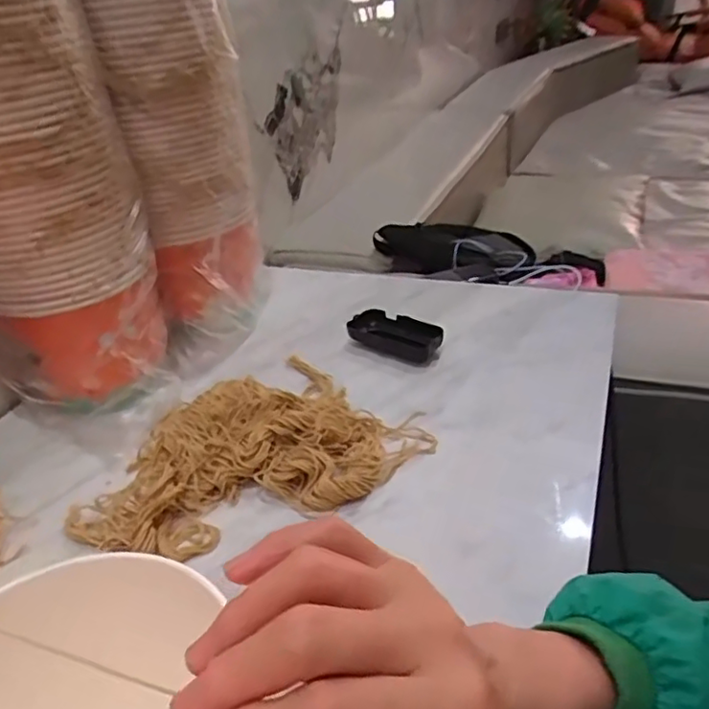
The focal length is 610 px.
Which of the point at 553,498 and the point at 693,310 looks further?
the point at 693,310

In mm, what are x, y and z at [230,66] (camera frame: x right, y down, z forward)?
(-128, -297, 632)

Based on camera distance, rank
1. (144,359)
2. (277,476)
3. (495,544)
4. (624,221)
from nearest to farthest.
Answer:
(495,544), (277,476), (144,359), (624,221)

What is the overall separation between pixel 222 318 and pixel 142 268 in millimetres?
121

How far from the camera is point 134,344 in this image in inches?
23.91

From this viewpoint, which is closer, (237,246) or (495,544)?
(495,544)

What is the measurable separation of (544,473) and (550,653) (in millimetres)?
243

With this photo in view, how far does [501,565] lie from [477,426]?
0.488ft

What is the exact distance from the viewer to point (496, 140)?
1564 millimetres

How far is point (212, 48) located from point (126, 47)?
0.291 ft

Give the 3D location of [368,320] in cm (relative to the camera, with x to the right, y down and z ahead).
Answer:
(1.6, -4.0, 71.3)

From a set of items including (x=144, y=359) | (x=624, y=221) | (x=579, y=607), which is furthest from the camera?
(x=624, y=221)

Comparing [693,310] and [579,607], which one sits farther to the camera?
[693,310]

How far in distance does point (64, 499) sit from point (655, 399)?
61.0cm

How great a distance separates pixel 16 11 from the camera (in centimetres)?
46.2

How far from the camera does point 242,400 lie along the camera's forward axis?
54.3cm

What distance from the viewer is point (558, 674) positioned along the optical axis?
0.875 ft

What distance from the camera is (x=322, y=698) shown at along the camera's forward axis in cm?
18.5

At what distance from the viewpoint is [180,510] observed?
503mm

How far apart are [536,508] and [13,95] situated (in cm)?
51.9

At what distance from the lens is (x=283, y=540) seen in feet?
0.766

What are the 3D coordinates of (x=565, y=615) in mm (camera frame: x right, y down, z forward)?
(118, 146, 344)

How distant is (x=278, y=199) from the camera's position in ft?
3.703
